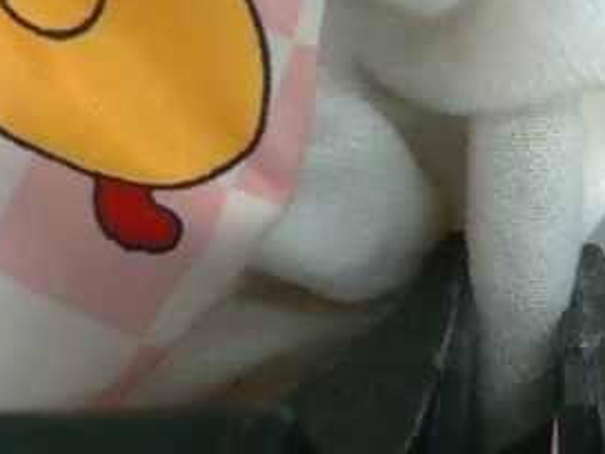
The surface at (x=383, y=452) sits 69 mm from the camera.
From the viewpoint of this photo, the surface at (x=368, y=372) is 93 mm away.
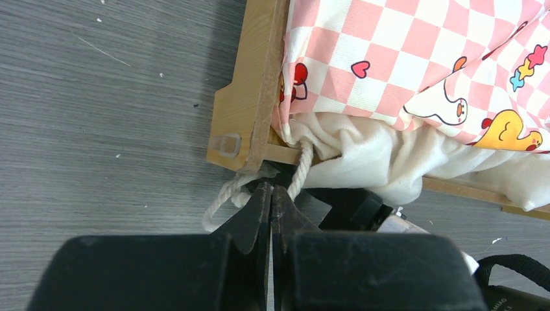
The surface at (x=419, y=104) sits 163 mm from the camera.
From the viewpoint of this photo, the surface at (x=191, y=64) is 235 mm away.
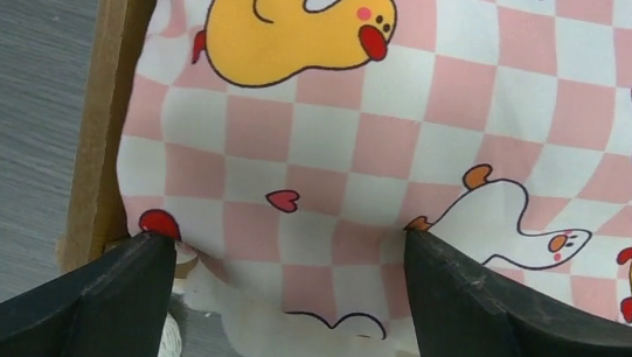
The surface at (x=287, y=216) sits 132 mm from the camera.
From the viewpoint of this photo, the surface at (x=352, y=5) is 123 mm away.
